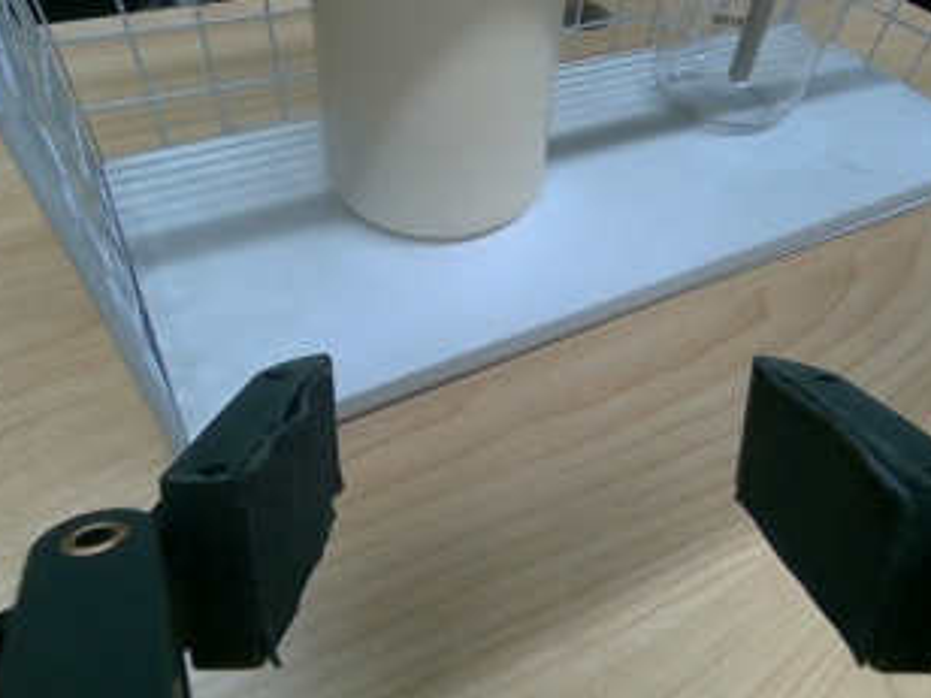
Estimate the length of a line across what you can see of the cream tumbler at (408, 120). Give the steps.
Actual span ≈ 7.7 cm
Opposite edges: (321, 120), (548, 120)
Apparent span = 548 - 321 = 227 px
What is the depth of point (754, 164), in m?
0.290
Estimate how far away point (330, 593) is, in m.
0.175
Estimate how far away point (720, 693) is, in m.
0.166
